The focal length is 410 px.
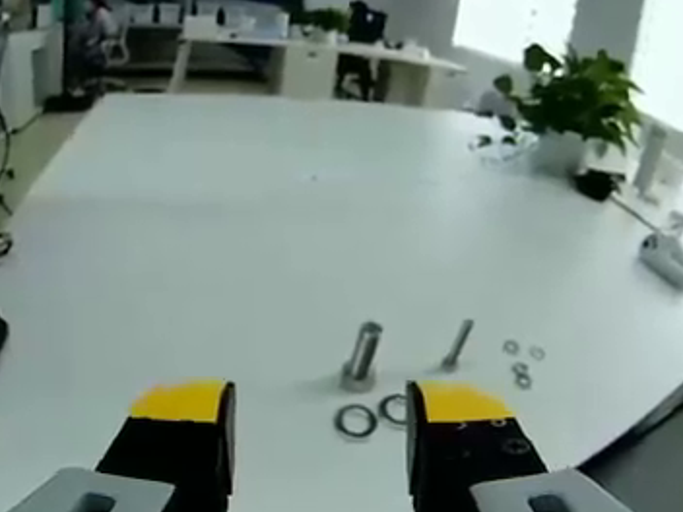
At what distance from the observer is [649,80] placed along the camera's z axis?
199.2 cm

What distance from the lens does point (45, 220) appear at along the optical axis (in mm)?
467

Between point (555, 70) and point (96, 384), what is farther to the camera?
point (555, 70)

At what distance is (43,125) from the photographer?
2.96m

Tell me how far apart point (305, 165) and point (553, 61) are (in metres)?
0.74

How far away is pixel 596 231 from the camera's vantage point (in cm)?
73.9

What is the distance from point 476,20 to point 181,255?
4440mm

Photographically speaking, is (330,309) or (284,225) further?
(284,225)

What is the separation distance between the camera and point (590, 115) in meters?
0.86

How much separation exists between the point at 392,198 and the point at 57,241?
0.53 meters

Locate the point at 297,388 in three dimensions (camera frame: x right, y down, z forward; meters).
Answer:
(-0.037, 0.118, 0.348)

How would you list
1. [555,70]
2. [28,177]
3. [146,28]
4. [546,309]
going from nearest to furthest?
[546,309], [555,70], [28,177], [146,28]

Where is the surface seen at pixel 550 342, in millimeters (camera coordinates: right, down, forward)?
(249, 109, 442)

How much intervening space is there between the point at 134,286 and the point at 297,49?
3118 mm

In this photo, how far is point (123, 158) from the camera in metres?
0.67

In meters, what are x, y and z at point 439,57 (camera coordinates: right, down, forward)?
(1.220, -2.348, 4.439)

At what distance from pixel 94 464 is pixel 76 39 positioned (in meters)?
4.73

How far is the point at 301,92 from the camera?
3.21m

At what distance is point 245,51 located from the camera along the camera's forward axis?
493.0cm

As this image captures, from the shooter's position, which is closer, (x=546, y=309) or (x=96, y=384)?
(x=96, y=384)

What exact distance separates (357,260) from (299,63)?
3.02 m

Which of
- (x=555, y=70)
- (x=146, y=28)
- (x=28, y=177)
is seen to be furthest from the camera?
(x=146, y=28)

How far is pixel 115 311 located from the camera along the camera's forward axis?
1.228 feet
